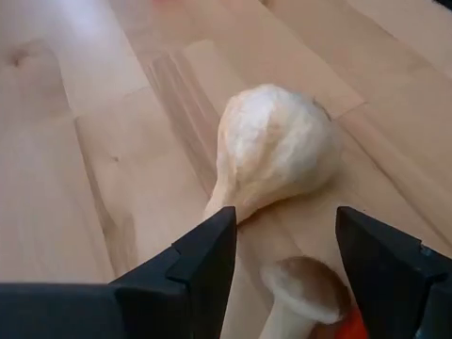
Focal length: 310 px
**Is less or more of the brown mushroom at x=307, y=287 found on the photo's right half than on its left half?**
More

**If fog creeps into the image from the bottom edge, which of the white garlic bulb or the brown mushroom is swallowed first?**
The brown mushroom

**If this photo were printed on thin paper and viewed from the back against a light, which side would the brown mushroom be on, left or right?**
Left

